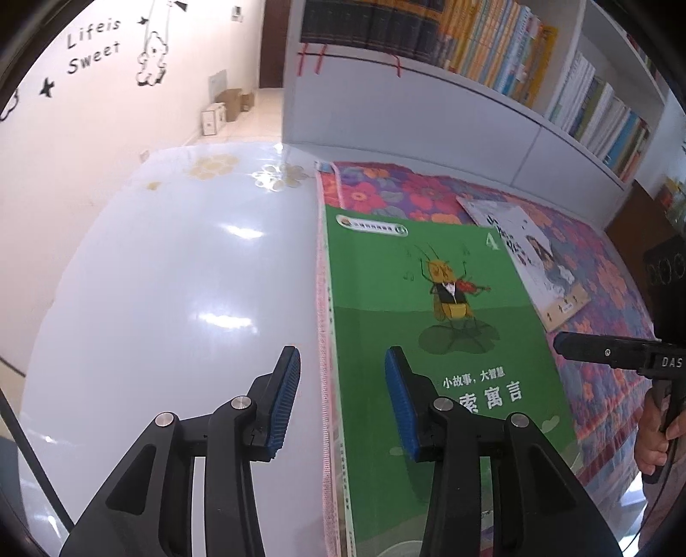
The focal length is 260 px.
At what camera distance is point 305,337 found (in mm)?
208

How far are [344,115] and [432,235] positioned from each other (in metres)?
0.31

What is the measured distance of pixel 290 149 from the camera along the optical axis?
0.40 m

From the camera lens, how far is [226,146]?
1.300 ft

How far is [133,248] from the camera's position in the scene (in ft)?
0.78

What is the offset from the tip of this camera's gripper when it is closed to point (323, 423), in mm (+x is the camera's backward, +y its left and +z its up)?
(-36, 11, -62)

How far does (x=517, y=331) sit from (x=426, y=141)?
15.68 inches

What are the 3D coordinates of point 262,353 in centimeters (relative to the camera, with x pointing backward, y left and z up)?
(-19.5, 6.0, -5.3)

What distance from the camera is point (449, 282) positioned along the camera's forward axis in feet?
0.56

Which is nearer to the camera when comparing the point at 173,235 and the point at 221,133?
the point at 173,235

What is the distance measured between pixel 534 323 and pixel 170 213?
403 millimetres

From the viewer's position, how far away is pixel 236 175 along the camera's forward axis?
1.115 ft

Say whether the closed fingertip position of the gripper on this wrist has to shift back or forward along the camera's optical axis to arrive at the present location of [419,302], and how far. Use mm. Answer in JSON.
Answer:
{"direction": "forward", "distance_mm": 27}

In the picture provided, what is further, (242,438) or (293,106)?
(293,106)

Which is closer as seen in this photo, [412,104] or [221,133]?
[412,104]

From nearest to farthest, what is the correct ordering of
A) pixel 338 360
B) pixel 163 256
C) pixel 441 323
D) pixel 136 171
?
pixel 338 360
pixel 441 323
pixel 163 256
pixel 136 171

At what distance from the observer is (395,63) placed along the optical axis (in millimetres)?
297

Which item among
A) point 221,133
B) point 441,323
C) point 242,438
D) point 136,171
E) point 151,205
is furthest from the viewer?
point 221,133

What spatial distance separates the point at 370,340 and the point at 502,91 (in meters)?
0.56

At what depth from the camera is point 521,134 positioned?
37.6 cm

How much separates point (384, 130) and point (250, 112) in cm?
300.1

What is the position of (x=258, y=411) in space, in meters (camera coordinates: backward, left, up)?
(-0.075, 0.026, -0.041)

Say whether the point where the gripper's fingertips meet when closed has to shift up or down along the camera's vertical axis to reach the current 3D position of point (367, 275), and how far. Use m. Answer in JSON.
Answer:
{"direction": "up", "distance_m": 0.041}

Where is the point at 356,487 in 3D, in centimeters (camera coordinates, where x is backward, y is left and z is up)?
(-9.2, -0.7, -9.0)

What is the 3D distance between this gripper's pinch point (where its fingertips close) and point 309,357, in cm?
7.4

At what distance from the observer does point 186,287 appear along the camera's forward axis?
0.720ft

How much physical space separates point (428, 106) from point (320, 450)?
0.50 m
